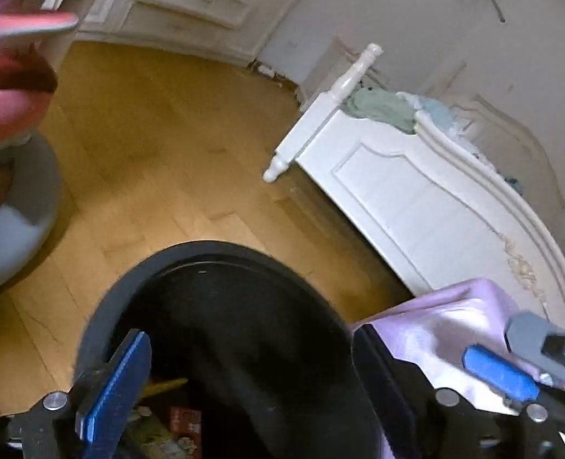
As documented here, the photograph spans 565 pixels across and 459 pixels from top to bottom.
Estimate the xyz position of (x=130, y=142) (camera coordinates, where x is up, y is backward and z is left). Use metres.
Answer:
(0.306, -1.048, 0.514)

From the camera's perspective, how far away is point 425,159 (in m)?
1.118

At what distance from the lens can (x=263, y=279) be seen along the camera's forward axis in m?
0.333

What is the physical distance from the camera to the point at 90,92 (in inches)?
42.78

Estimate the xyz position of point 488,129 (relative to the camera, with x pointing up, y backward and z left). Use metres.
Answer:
(0.928, -2.600, -1.903)

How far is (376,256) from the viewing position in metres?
1.603

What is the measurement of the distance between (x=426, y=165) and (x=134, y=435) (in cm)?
116.2

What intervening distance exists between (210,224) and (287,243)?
12.40 inches

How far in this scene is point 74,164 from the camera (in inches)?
32.60

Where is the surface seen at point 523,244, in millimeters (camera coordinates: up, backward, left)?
(-41, -994, -876)

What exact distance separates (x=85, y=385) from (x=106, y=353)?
105 mm

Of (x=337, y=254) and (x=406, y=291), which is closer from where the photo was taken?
(x=337, y=254)

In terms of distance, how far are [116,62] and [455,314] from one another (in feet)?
5.613

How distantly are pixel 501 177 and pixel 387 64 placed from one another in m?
2.151

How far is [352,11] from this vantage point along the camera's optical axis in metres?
2.359

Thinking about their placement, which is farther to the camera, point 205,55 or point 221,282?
point 205,55

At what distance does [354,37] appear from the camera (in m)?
2.520

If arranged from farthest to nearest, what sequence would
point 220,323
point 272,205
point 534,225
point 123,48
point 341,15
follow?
point 341,15 → point 123,48 → point 272,205 → point 534,225 → point 220,323

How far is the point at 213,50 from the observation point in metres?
2.100

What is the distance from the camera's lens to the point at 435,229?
46.03 inches

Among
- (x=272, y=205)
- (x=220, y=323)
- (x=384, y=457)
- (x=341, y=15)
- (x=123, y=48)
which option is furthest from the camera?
(x=341, y=15)

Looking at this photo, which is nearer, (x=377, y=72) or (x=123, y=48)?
(x=123, y=48)

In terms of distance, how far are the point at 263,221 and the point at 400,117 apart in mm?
632
